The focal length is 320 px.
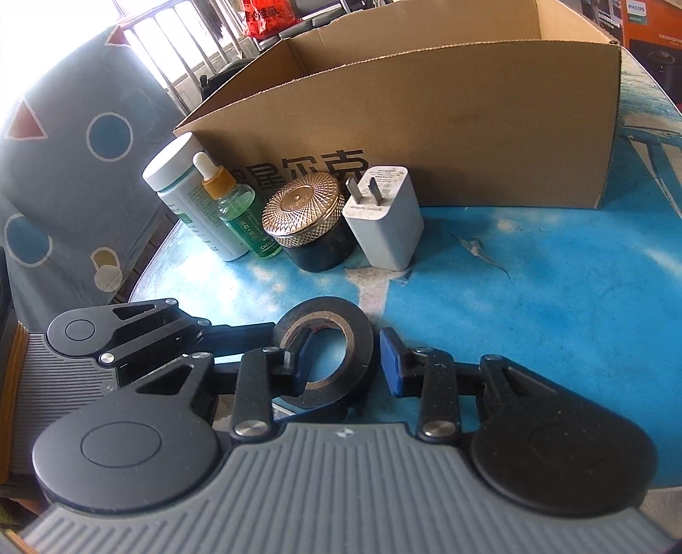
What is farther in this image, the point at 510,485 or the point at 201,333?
the point at 201,333

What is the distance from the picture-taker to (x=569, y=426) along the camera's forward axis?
0.048 meters

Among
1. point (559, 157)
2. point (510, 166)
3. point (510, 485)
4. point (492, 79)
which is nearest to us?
point (510, 485)

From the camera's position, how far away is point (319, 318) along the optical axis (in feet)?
0.512

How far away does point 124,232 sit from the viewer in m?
1.081

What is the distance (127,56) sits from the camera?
3.067 ft

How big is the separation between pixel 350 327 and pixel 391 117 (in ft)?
0.376

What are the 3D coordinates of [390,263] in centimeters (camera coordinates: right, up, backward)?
(2.6, -0.1, -19.1)

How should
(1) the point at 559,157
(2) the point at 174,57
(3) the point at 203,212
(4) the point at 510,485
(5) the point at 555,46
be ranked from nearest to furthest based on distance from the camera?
(4) the point at 510,485, (5) the point at 555,46, (1) the point at 559,157, (3) the point at 203,212, (2) the point at 174,57

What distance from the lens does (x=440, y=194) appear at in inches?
8.01

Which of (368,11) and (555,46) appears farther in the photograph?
(368,11)

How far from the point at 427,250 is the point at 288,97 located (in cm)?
12.8

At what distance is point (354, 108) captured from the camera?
0.166m

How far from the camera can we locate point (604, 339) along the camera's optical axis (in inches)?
4.70

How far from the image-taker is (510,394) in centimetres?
6.6

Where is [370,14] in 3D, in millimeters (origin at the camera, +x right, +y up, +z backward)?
(26, 276, -278)

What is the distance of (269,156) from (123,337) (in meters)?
0.159

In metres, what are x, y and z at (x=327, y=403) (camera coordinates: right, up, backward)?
(-0.008, -0.062, -0.129)

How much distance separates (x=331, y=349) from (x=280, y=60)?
0.340 meters

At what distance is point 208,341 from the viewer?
161 millimetres

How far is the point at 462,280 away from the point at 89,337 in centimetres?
20.8

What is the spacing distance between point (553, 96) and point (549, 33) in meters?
0.169

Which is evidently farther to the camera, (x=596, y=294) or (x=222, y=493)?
(x=596, y=294)
